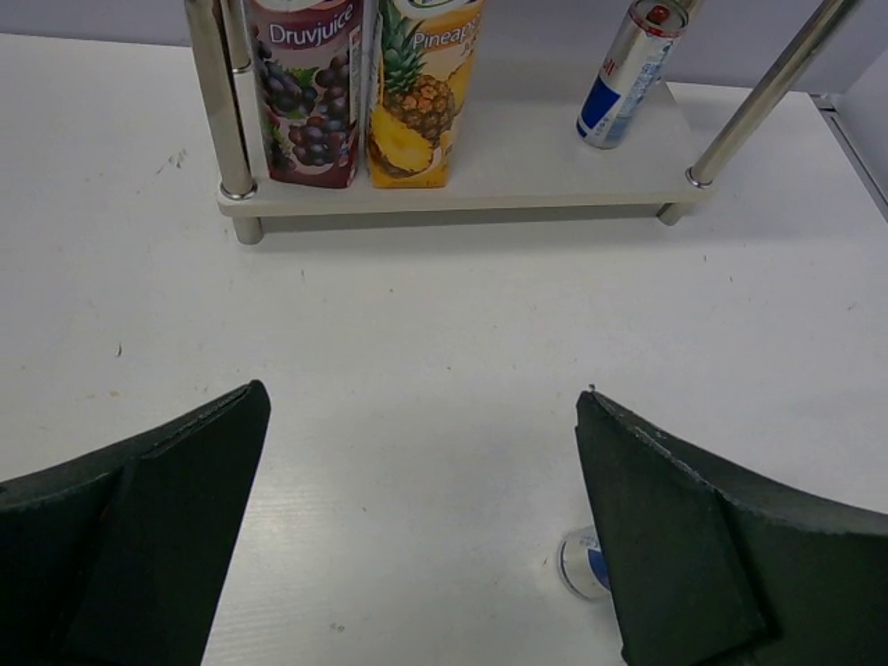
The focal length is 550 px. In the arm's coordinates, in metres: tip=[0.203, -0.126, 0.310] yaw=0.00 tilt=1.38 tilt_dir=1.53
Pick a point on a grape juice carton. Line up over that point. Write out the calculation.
Grape juice carton: at (307, 40)
Spot straight below the gripper: (355, 544)
Error right in the image ~ -0.066 m
Error up in the image ~ 0.271 m
Image right, in the arm's axes = (cos(yaw), sin(yaw)) = (cos(0.00), sin(0.00)) = (1.000, 0.000)
Image up, in the arm's axes = (-sin(yaw), cos(yaw)) = (0.000, 1.000)
Move = error right * image right + error up * image up = -0.066 * (1.000, 0.000) + 0.271 * (0.000, 1.000) = (-0.066, 0.271) m
Target = tip + move = (0.203, -0.126) + (-0.066, 0.271) = (0.137, 0.145) m
Length of the move = sqrt((-0.066)**2 + 0.271**2) = 0.279 m
Lined up before the move (within 0.02 m)? 0.279 >= 0.02, so no
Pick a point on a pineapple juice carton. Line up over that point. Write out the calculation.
Pineapple juice carton: at (423, 40)
Spot straight below the gripper: (355, 544)
Error right in the image ~ 0.007 m
Error up in the image ~ 0.284 m
Image right, in the arm's axes = (cos(yaw), sin(yaw)) = (cos(0.00), sin(0.00)) = (1.000, 0.000)
Image up, in the arm's axes = (-sin(yaw), cos(yaw)) = (0.000, 1.000)
Move = error right * image right + error up * image up = 0.007 * (1.000, 0.000) + 0.284 * (0.000, 1.000) = (0.007, 0.284) m
Target = tip + move = (0.203, -0.126) + (0.007, 0.284) = (0.210, 0.158) m
Length of the move = sqrt(0.007**2 + 0.284**2) = 0.284 m
Lined up before the move (within 0.02 m)? 0.284 >= 0.02, so no
